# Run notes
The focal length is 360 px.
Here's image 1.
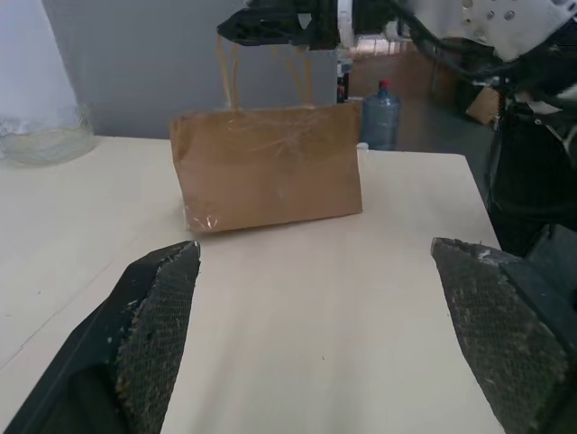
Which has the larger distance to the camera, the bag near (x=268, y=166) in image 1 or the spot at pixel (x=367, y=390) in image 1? bag near (x=268, y=166) in image 1
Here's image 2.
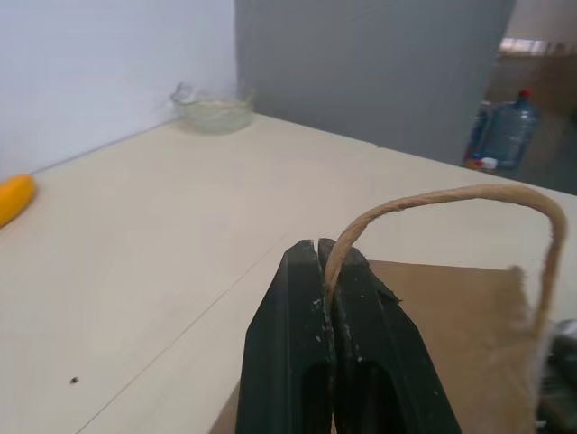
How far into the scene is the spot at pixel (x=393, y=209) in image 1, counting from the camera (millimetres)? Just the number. 447
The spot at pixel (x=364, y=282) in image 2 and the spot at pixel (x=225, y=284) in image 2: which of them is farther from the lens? spot at pixel (x=225, y=284) in image 2
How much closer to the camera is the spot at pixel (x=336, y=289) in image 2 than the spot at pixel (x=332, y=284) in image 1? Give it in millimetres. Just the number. 265
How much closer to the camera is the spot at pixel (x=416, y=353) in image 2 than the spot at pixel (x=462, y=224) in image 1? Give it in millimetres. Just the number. 364
